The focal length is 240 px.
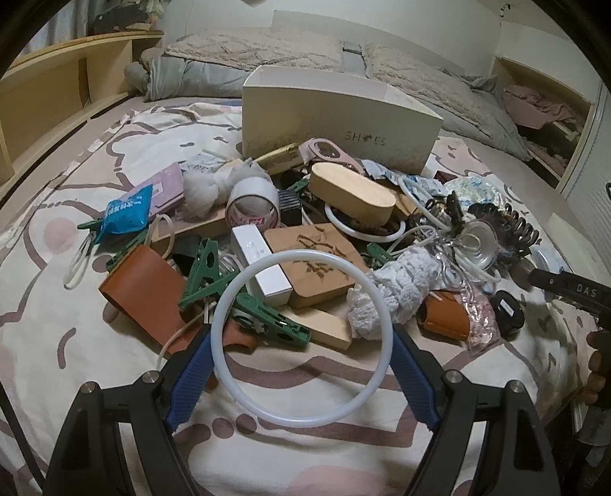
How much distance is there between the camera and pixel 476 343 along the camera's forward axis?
0.508ft

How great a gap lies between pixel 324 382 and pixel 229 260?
102 millimetres

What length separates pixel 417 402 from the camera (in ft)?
0.221

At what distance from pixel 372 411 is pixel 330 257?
0.319 feet

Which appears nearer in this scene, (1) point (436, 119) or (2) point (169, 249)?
(2) point (169, 249)

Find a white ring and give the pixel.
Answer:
[302,339]

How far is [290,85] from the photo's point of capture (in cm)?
46.8

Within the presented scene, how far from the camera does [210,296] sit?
0.456 feet

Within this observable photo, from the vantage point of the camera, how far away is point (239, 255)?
0.166 meters

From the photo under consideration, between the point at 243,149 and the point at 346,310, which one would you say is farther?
the point at 243,149

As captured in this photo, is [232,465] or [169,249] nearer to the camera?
[232,465]

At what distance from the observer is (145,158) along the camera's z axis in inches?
11.80

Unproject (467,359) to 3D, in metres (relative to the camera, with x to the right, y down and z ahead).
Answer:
(0.132, 0.087, 0.149)

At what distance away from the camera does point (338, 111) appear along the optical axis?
296 millimetres

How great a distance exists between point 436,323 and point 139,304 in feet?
0.673

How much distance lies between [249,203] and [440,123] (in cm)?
32.9

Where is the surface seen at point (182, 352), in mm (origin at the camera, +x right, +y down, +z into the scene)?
(-48, 41, 81)

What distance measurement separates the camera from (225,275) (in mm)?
154
